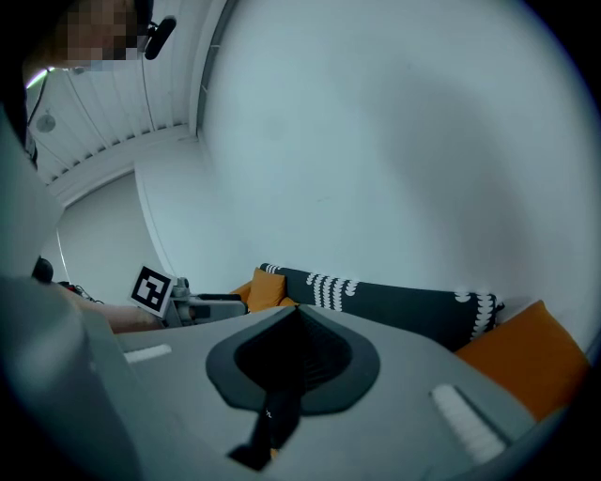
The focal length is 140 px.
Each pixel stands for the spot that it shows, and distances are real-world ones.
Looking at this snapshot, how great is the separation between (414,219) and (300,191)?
1.491ft

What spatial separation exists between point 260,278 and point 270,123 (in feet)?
3.575

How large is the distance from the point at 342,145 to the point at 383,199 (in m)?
0.216

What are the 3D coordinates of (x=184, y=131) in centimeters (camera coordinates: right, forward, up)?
(-166.3, 144.0, 152.9)

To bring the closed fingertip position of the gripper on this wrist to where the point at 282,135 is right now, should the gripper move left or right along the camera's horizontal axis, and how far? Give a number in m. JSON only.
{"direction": "left", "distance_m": 0.071}

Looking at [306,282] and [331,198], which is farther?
[306,282]

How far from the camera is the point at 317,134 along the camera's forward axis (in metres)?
0.446

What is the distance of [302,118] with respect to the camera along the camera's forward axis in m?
0.459

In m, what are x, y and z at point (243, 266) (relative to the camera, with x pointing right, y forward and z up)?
(-0.750, 1.833, -0.395)

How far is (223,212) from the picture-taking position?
5.731 ft

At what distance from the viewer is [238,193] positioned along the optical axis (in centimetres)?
117.9

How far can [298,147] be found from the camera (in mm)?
536

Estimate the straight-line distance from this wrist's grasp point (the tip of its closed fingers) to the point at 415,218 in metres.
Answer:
0.398

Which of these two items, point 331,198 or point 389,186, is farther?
point 331,198

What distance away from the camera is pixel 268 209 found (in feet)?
2.927

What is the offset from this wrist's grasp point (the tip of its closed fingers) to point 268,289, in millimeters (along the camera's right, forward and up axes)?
(-218, 878, -329)

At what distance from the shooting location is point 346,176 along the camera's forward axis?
43.6cm

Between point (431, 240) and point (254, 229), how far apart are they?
115.3 centimetres

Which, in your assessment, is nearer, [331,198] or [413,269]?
[413,269]

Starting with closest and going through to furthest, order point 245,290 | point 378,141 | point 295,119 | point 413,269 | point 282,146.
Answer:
point 378,141
point 413,269
point 295,119
point 282,146
point 245,290

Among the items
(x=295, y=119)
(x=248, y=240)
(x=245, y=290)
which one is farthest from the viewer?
(x=248, y=240)

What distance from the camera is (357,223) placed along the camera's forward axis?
46.9cm

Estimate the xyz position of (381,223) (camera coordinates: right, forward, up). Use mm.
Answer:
(255, 403, 44)

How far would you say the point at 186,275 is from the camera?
1.463 m

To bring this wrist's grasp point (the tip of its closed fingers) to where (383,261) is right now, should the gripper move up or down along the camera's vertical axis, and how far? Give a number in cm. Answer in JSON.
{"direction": "down", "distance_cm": 3.0}

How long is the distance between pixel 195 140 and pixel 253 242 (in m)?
1.833

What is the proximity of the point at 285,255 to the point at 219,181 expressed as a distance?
126.3 cm
